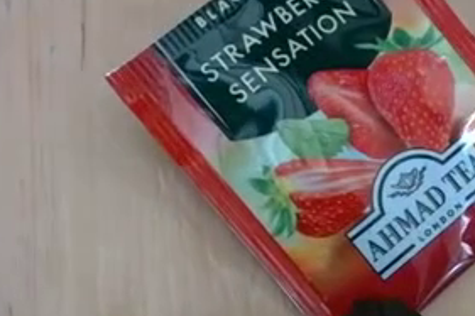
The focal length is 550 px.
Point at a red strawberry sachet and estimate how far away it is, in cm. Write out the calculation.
Location: (340, 117)
Endpoints: (229, 220), (466, 30)
Size in the image = √((466 - 229)² + (220 - 30)²) = 304 px
Actual size ≈ 6.4 cm
Distance from the camera = focal length · actual size / size in the image = 550 · 6.4 / 304 = 11.6 cm
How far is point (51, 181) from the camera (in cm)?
10.4
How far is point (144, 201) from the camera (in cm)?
10.5
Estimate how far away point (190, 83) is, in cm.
10.7
